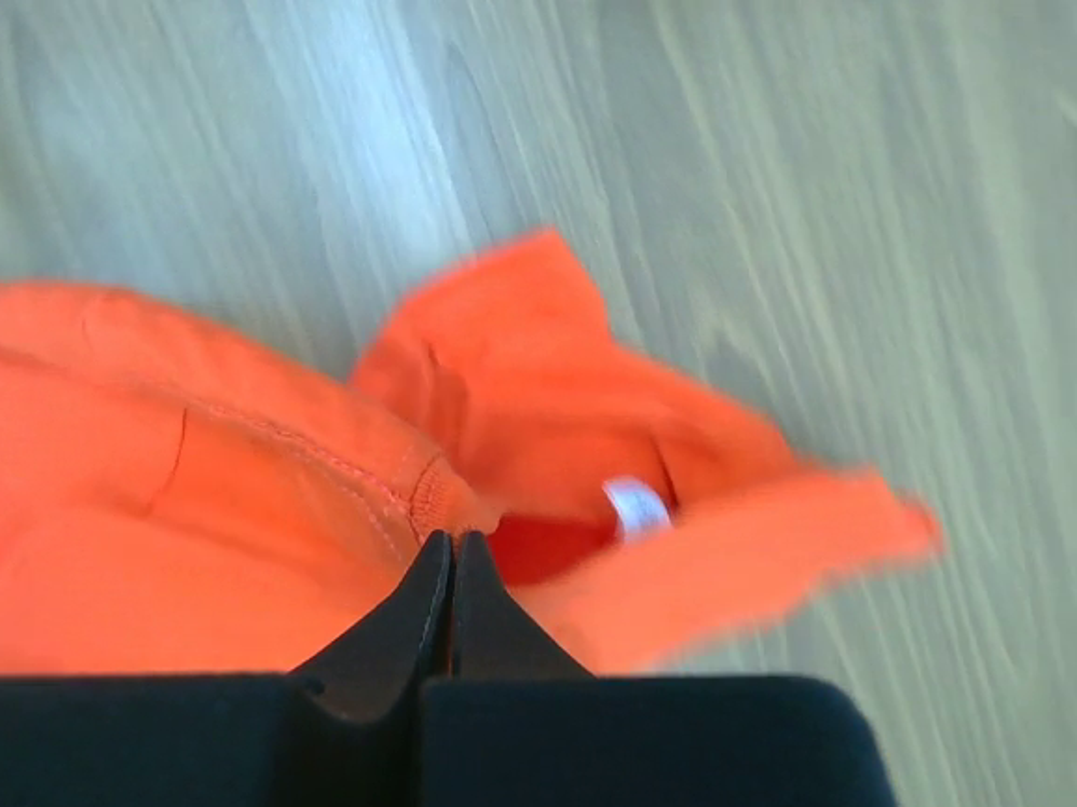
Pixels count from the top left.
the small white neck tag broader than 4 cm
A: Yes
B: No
B
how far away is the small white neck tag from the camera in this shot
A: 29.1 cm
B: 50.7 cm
A
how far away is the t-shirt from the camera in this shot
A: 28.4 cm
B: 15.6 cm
A
